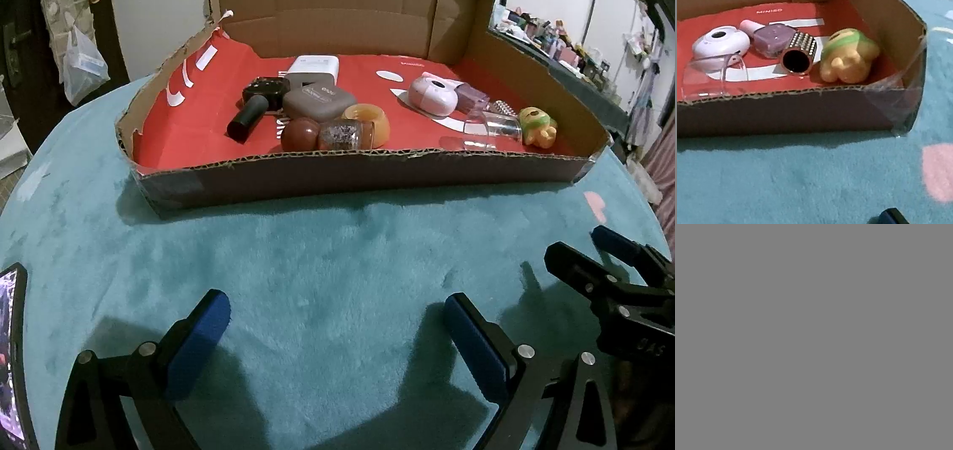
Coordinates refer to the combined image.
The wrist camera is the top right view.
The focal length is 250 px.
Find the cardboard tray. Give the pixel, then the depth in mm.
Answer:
(705, 123), 135 mm

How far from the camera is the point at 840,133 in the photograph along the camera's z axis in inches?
6.13

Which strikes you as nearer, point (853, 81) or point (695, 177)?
point (695, 177)

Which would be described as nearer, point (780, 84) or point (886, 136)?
point (886, 136)

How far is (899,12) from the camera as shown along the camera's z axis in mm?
135

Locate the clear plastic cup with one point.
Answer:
[714,77]

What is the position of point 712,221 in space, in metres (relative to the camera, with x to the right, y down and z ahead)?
(-0.050, 0.054, 0.110)

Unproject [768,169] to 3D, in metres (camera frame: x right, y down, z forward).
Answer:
(-0.025, 0.032, 0.136)

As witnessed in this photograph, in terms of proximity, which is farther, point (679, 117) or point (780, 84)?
point (780, 84)

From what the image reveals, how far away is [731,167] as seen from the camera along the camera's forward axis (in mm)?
136

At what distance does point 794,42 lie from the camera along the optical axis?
0.629ft

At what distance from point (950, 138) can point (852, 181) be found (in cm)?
7.7

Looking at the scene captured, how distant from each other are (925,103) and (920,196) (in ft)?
0.27

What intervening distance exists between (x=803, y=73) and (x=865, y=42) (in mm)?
56

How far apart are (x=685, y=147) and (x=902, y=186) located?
13.4 centimetres

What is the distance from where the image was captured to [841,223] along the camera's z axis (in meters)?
0.11

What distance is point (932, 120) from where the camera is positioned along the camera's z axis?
6.48 inches

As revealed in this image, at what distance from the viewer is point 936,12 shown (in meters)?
0.35

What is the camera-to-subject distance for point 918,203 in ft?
0.39
